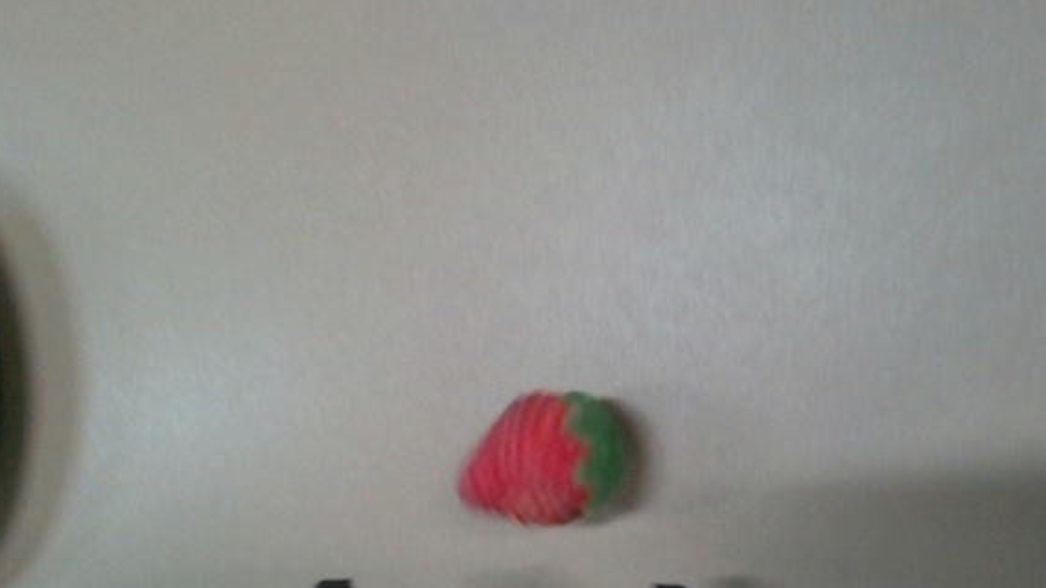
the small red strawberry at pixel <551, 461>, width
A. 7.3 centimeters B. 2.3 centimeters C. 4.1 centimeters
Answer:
C.
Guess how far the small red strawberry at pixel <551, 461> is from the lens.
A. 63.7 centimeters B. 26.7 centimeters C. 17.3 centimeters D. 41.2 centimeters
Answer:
C.
